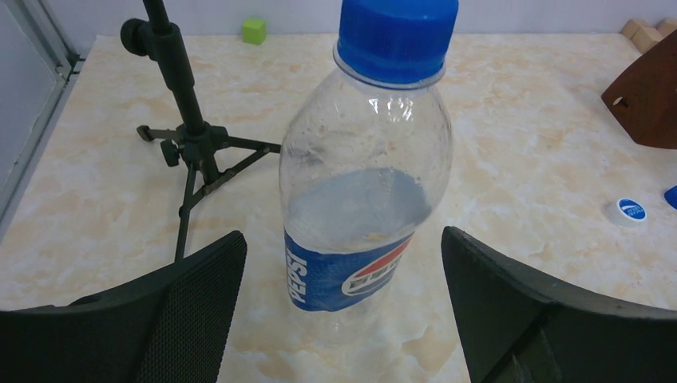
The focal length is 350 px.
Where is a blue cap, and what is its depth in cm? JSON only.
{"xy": [393, 31], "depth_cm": 8.0}
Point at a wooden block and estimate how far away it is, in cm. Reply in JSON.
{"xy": [647, 36], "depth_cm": 58.2}
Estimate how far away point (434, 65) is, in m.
0.09
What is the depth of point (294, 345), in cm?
25.0
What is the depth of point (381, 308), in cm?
27.2
